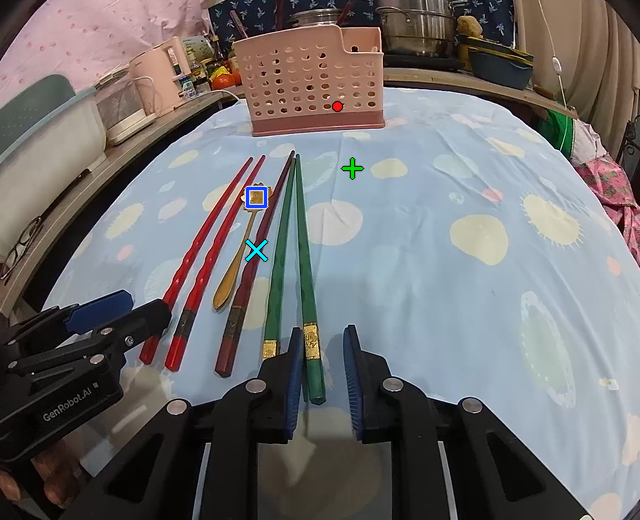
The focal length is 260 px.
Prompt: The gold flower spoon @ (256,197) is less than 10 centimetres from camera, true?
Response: Nope

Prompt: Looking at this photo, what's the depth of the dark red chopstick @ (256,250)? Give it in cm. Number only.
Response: 17.3

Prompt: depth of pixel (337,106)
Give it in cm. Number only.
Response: 29.0

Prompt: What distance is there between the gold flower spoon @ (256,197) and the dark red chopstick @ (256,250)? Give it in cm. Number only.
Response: 5.8

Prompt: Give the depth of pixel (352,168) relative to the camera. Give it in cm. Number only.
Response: 23.0

